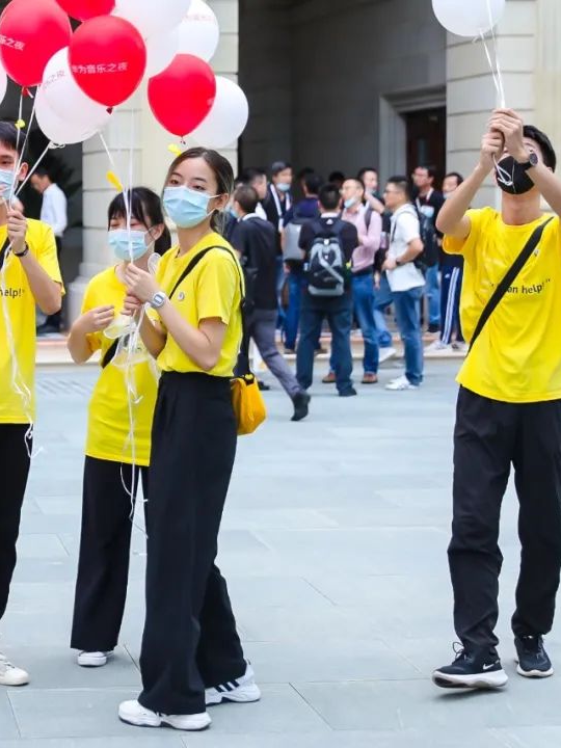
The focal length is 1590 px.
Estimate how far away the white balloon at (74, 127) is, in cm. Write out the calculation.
Edges: (35, 102), (106, 123)
True size ≈ 26.9 cm
Size in pixels = √((106 − 35)² + (123 − 102)²) = 74 px
Distance = focal length × true size / size in pixels = 1590 × 26.9 / 74 = 578.0 cm
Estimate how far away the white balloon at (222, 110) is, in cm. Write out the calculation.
Edges: (235, 82), (204, 147)
True size ≈ 27.6 cm
Size in pixels = √((235 − 204)² + (147 − 82)²) = 72 px
Distance = focal length × true size / size in pixels = 1590 × 27.6 / 72 = 609.5 cm
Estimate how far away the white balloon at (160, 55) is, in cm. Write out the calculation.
Edges: (178, 27), (146, 77)
True size ≈ 21.2 cm
Size in pixels = √((178 − 146)² + (77 − 27)²) = 59 px
Distance = focal length × true size / size in pixels = 1590 × 21.2 / 59 = 571.3 cm
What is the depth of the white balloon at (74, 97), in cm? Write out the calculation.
Edges: (53, 56), (100, 128)
True size ≈ 30.2 cm
Size in pixels = √((100 − 53)² + (128 − 56)²) = 86 px
Distance = focal length × true size / size in pixels = 1590 × 30.2 / 86 = 558.3 cm
